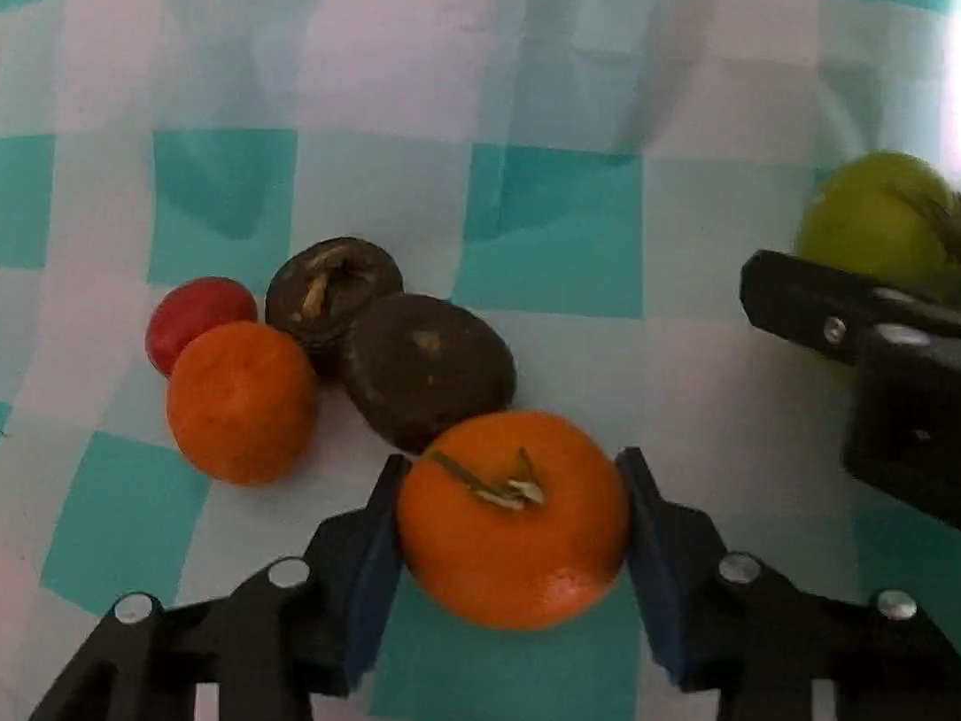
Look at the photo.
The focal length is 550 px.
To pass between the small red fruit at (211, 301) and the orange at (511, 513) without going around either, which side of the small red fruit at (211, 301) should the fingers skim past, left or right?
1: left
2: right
2
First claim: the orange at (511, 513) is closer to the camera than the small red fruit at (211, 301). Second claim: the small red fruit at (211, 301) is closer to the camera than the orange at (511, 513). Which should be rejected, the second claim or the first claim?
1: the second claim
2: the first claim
1
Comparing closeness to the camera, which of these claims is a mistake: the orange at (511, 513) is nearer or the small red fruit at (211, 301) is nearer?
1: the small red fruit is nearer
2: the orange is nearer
1
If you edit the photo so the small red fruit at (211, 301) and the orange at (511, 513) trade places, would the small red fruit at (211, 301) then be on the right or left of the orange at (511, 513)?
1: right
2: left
1
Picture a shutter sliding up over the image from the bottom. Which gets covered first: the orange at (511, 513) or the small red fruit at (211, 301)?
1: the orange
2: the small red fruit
1
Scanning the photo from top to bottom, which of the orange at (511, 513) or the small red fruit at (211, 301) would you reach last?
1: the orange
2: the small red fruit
1
